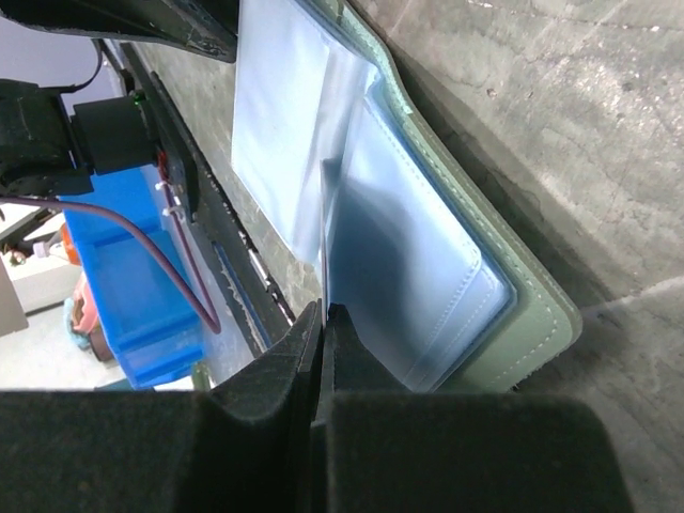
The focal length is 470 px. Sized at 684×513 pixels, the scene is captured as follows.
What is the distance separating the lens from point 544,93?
0.274ft

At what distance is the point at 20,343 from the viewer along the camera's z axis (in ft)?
9.820

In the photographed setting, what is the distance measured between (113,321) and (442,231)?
555 millimetres

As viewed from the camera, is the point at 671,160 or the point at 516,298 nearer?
the point at 671,160

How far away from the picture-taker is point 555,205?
89 millimetres

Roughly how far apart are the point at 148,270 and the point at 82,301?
246.0 centimetres

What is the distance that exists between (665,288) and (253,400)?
0.228 ft

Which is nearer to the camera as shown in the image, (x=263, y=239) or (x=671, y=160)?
(x=671, y=160)

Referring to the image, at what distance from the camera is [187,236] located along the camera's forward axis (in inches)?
19.57

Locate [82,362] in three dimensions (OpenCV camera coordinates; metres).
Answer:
(-1.683, 0.690, 3.003)

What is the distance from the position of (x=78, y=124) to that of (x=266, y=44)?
0.979ft

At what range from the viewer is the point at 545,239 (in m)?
0.094

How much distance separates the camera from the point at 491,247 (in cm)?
9.6

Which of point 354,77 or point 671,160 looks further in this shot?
point 354,77

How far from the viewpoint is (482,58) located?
0.093 m

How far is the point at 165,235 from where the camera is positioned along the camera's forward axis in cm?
63.5

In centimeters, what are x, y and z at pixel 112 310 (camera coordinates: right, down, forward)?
(-28.4, 6.7, 57.3)

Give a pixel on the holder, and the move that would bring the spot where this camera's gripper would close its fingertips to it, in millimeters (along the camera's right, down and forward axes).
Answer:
[525,321], offset (42, -5, -54)
